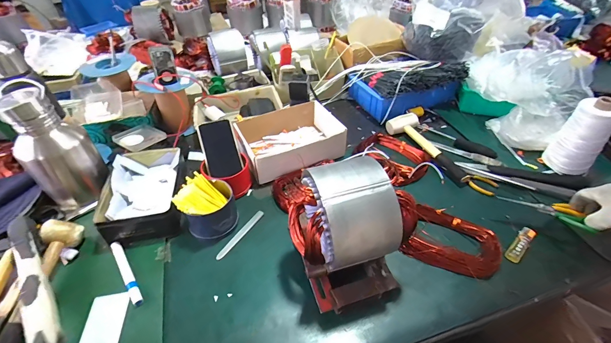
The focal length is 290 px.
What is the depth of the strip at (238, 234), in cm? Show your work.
Edges: (262, 211), (216, 259)
Actual size ≈ 13.3 cm
Size in pixels = √((262 − 216)² + (259 − 211)²) = 66 px
Depth = focal length × actual size / size in pixels = 290 × 13.3 / 66 = 58.4 cm
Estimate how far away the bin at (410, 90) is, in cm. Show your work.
Edges: (348, 93), (467, 77)
Actual size ≈ 36.4 cm
Size in pixels = √((467 − 348)² + (93 − 77)²) = 120 px
Depth = focal length × actual size / size in pixels = 290 × 36.4 / 120 = 88.0 cm
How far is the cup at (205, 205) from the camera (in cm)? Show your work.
Edges: (197, 171), (197, 238)
Actual size ≈ 13.2 cm
Size in pixels = 238 − 171 = 67 px
Depth = focal length × actual size / size in pixels = 290 × 13.2 / 67 = 57.1 cm
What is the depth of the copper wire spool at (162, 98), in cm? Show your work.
Edges: (181, 68), (181, 132)
Actual size ≈ 17.8 cm
Size in pixels = 132 − 68 = 64 px
Depth = focal length × actual size / size in pixels = 290 × 17.8 / 64 = 80.7 cm
